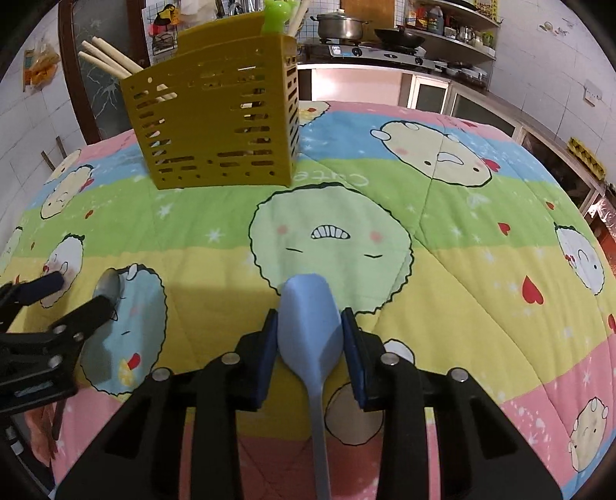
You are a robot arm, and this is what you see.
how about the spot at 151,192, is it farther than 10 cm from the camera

Yep

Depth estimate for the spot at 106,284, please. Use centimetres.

12.5 cm

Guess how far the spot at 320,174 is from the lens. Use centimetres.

20.6 cm

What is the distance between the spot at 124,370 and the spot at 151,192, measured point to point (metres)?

0.184 m

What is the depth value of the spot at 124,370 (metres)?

0.100 m

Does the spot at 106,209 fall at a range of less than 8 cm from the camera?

Nope

